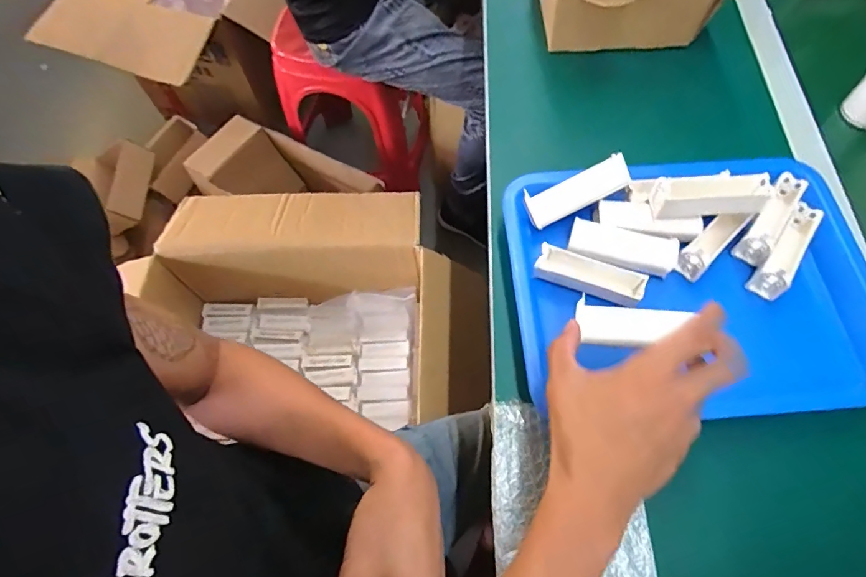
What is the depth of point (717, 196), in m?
0.42
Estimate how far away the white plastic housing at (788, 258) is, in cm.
44.6
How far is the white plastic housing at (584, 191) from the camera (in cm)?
45.7
